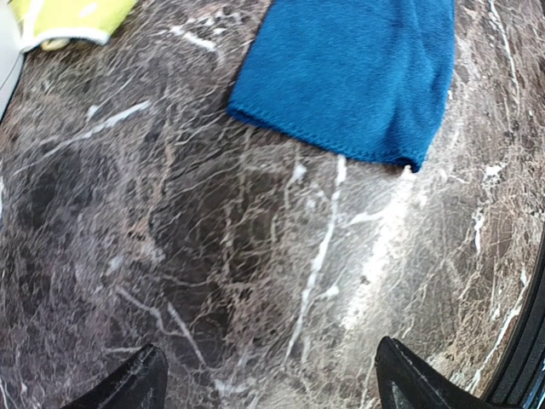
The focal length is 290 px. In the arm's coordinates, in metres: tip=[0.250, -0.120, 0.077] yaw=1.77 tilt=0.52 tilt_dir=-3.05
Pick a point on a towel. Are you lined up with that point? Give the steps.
Towel: pixel (48, 21)
Spot straight below the gripper: (264, 312)
Gap right in the image: about -0.151 m
Gap up in the image: about 0.191 m
Image right, in the arm's axes = (cos(yaw), sin(yaw)) = (cos(1.77), sin(1.77)) = (-0.198, 0.980)
Image up, in the arm's axes = (-sin(yaw), cos(yaw)) = (-0.980, -0.198)
Move = gap right * image right + gap up * image up = -0.151 * (-0.198, 0.980) + 0.191 * (-0.980, -0.198) = (-0.157, -0.186) m
Target = tip + move = (0.250, -0.120) + (-0.157, -0.186) = (0.093, -0.306) m
Distance to move = sqrt((-0.157)^2 + (-0.186)^2) = 0.243 m
Lined up (within 0.02 m)? 0.243 >= 0.02, so no
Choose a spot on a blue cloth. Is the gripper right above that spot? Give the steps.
Blue cloth: pixel (349, 77)
Spot straight below the gripper: (264, 312)
Gap right in the image: about 0.056 m
Gap up in the image: about 0.140 m
Image right, in the arm's axes = (cos(yaw), sin(yaw)) = (cos(1.77), sin(1.77)) = (-0.198, 0.980)
Image up, in the arm's axes = (-sin(yaw), cos(yaw)) = (-0.980, -0.198)
Move = gap right * image right + gap up * image up = 0.056 * (-0.198, 0.980) + 0.140 * (-0.980, -0.198) = (-0.148, 0.027) m
Target = tip + move = (0.250, -0.120) + (-0.148, 0.027) = (0.102, -0.093) m
Distance to move = sqrt((-0.148)^2 + 0.027^2) = 0.150 m
Lined up (within 0.02 m)? 0.150 >= 0.02, so no
